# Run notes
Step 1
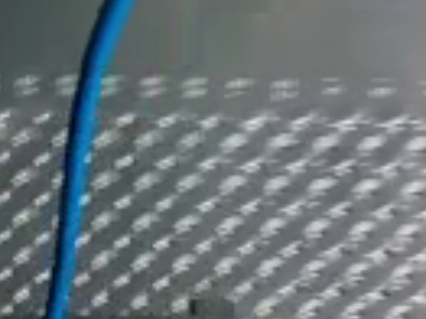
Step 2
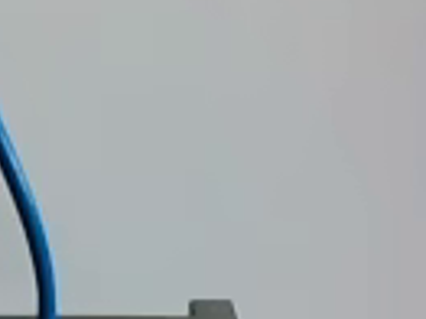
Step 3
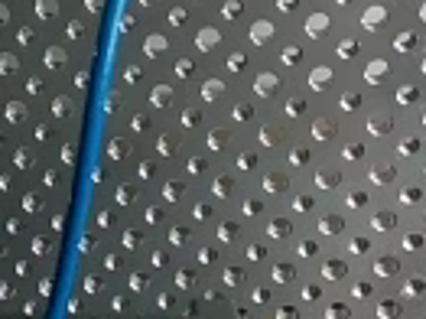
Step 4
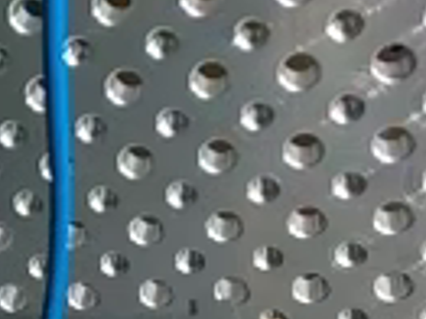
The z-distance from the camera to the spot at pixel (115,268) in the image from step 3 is 0.414 m.
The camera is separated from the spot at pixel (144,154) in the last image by 0.247 m.
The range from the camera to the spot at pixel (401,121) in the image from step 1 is 0.453 m.
